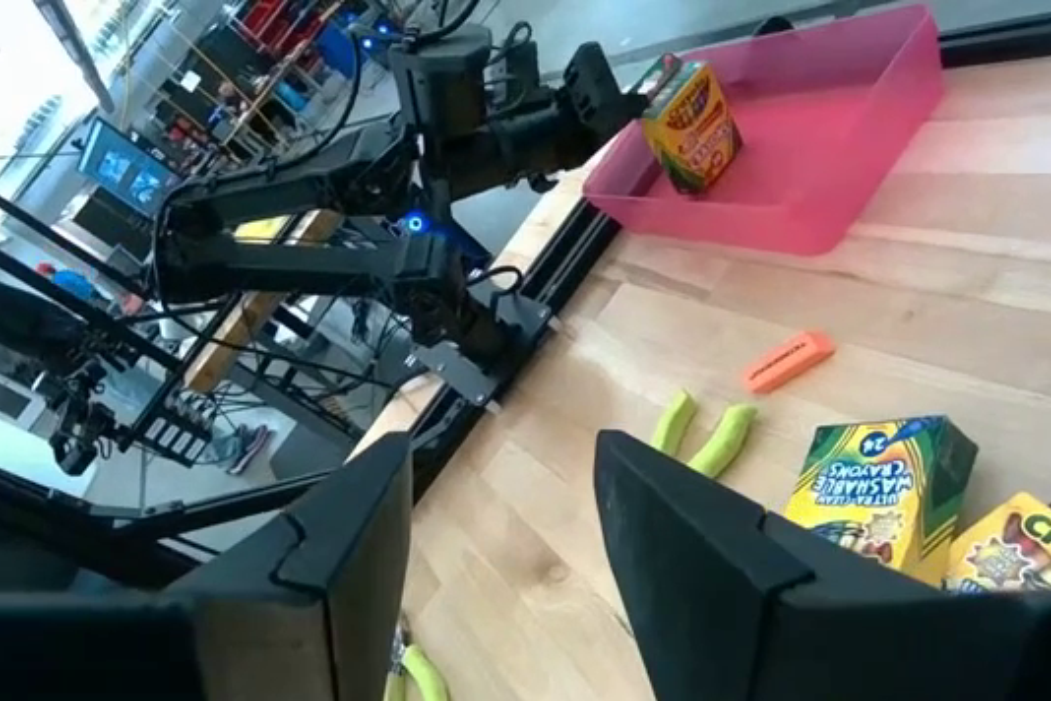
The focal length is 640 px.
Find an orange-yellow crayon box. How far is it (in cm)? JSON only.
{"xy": [691, 130], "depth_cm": 56.7}
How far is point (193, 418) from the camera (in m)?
1.89
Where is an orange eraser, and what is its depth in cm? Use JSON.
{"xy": [809, 347], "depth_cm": 42.2}
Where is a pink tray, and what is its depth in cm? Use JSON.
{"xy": [831, 85], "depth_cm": 55.4}
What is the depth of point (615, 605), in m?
0.43
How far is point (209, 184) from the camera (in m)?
0.60
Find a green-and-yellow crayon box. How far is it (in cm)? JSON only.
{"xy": [878, 491], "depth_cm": 31.4}
